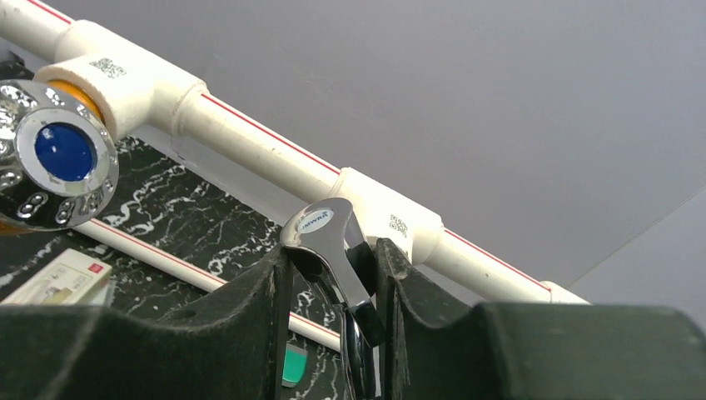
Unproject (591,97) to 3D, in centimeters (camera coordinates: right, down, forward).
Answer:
(35.6, -16.0, 53.5)

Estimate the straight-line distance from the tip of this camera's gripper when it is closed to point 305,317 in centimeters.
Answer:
48.6

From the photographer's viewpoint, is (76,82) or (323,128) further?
(323,128)

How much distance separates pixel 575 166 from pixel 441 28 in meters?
0.311

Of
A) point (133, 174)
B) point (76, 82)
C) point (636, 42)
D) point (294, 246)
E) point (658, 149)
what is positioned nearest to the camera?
point (294, 246)

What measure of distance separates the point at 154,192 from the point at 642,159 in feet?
2.654

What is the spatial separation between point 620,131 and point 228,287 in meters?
0.646

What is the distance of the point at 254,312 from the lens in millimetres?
83

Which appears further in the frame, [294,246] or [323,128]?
[323,128]

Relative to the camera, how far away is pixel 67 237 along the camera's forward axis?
49.7cm

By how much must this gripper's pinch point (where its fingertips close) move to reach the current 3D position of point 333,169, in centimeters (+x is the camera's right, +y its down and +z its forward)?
(-0.3, -3.6, 4.7)

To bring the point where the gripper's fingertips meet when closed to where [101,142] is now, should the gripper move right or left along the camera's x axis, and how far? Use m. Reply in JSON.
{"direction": "left", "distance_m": 0.063}

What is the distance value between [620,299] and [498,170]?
0.350 meters

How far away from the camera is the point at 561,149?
0.582m

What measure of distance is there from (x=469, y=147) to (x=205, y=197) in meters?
0.497

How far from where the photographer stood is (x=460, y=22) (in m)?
0.528

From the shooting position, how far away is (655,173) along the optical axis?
56.1cm

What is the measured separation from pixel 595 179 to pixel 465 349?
671 mm

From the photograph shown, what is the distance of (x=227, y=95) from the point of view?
65.3 centimetres

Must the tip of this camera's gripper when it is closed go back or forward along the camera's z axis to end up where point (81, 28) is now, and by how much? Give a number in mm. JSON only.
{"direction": "forward", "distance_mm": 20}

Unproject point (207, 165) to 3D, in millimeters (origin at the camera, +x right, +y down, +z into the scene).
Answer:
(-294, -77, 726)

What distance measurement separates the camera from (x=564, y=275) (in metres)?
0.683

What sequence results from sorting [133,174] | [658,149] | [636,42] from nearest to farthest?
[636,42], [658,149], [133,174]

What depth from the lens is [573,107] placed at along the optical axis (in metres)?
0.549

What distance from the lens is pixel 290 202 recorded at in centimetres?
72.7

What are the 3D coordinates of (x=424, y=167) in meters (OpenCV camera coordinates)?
(0.127, -0.064, 0.649)

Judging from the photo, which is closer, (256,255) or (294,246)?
(294,246)
